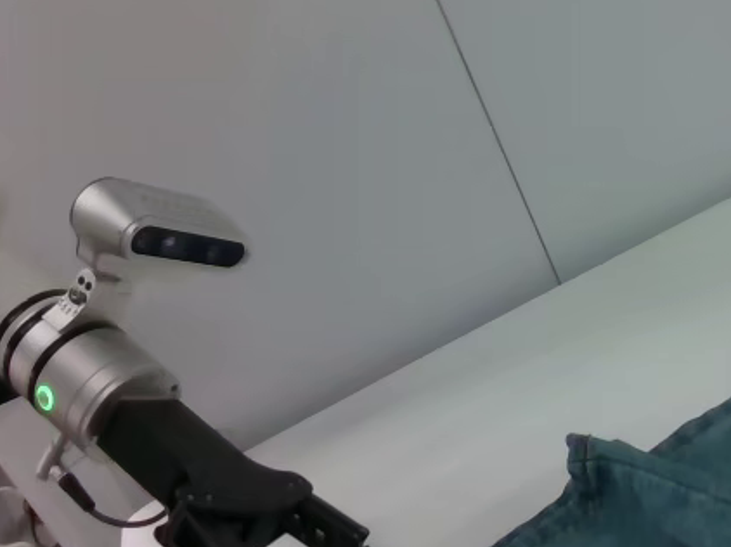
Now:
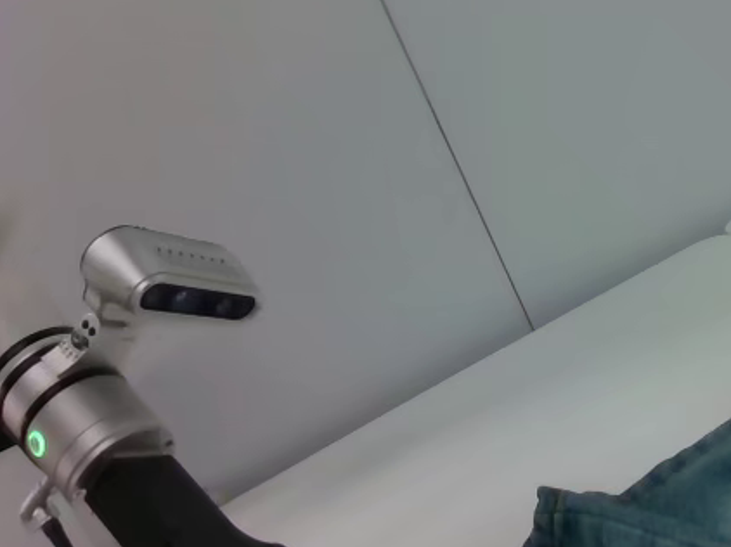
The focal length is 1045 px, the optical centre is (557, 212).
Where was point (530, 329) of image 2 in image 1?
[556, 283]
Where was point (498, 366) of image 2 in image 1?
[524, 319]
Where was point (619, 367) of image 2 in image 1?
[646, 324]
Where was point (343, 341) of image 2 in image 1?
[370, 291]
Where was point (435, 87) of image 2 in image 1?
[466, 36]
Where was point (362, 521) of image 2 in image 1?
[387, 470]
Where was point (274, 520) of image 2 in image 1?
[300, 465]
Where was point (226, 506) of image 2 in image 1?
[252, 450]
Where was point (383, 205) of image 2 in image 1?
[411, 154]
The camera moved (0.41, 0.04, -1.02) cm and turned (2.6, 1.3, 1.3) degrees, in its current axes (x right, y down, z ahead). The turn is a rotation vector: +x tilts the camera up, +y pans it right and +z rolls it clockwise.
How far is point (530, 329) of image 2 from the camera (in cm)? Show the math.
In image 1: (556, 283)
Lens distortion: small
Without the rotation = (556, 283) rotated by (-2.6, -1.3, -1.3) degrees = (534, 331)
Parallax in x = 534 - 530 = 4 px, too small to triangulate
Depth by eye ~ 93.3 cm
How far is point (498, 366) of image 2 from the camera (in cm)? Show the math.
In image 1: (524, 319)
Lens distortion: small
Without the rotation = (524, 319) rotated by (-2.6, -1.3, -1.3) degrees = (503, 368)
Parallax in x = 503 - 498 = 5 px, too small to triangulate
Depth by eye ~ 86.5 cm
